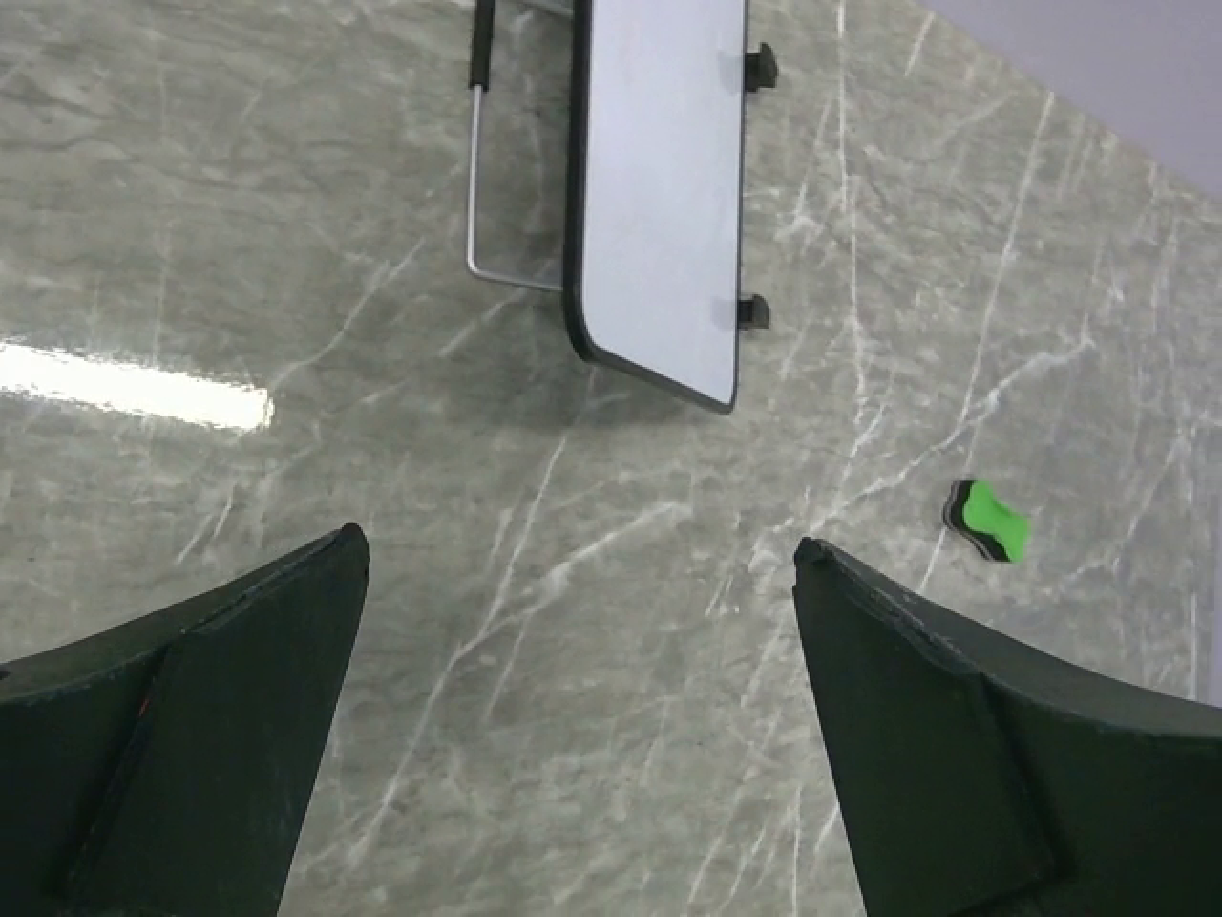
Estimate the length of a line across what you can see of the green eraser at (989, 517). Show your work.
True size: about 3.6 cm
Endpoints: (970, 542), (1001, 504)
Apparent size = sqrt((1001 - 970)^2 + (542 - 504)^2) = 49 px
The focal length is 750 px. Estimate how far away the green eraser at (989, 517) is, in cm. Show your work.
Distance from the camera = focal length * true size / apparent size = 750 * 3.6 / 49 = 55.1 cm
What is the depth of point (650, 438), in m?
0.426
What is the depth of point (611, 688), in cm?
41.2
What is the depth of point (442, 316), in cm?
37.1
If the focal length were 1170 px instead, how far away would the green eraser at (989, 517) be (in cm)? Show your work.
Distance from the camera = focal length * true size / apparent size = 1170 * 3.6 / 49 = 86.0 cm
